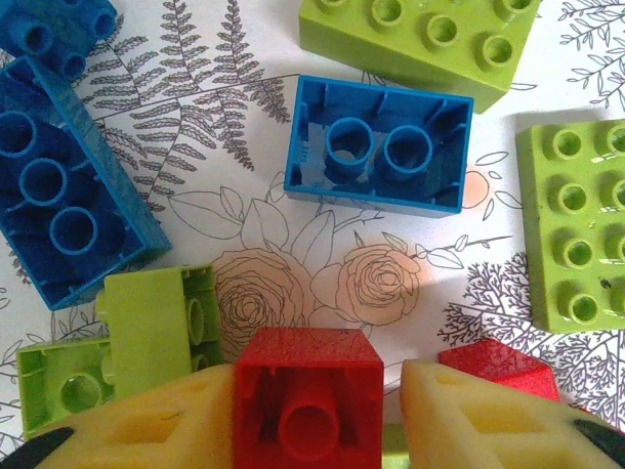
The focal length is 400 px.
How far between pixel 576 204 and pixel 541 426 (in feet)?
0.263

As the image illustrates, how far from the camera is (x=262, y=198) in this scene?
12.9 cm

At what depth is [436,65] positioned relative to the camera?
0.366 ft

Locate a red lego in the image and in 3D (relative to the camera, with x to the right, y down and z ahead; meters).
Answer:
[308, 425], at (-0.001, 0.041, 0.086)

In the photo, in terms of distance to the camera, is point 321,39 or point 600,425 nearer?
point 600,425

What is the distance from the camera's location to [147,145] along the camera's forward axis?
13.0cm

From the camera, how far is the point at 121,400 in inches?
2.89

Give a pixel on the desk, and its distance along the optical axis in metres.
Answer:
(321, 278), 0.128 metres

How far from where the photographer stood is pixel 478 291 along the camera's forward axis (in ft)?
0.419

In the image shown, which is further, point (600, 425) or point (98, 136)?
point (98, 136)

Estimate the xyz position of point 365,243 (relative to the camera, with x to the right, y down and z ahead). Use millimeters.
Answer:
(17, 3, 129)

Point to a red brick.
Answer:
(308, 394)

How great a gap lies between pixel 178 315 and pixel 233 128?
64 millimetres

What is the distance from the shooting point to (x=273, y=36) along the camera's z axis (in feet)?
0.432

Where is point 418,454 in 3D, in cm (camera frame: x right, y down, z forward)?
(2.1, 4.4, 7.9)

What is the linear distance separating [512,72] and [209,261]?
0.106 meters

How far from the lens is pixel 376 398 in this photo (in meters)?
0.083

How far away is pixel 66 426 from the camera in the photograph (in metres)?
0.065

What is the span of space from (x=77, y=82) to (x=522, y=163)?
147 mm
